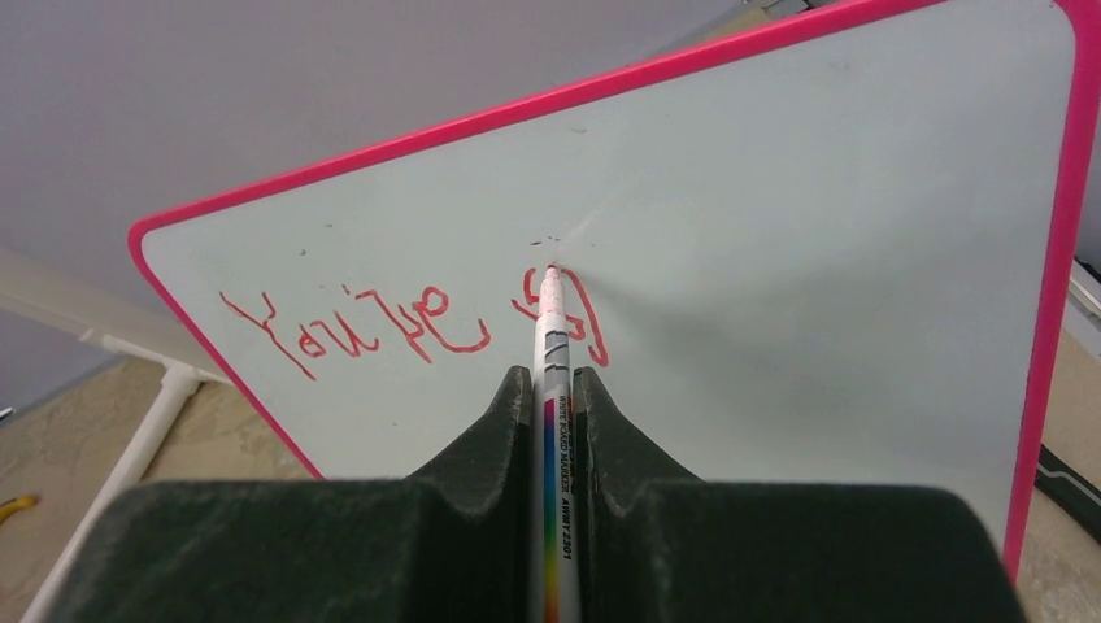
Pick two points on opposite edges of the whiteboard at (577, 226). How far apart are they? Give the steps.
Actual span ≈ 28.2 cm
Opposite edges: (231, 192), (1065, 274)
Span in the image = √((1065 − 231)² + (274 − 192)²) = 838 px
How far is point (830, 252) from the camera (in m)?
0.17
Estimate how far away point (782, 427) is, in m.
0.22
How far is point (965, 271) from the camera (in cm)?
16.3
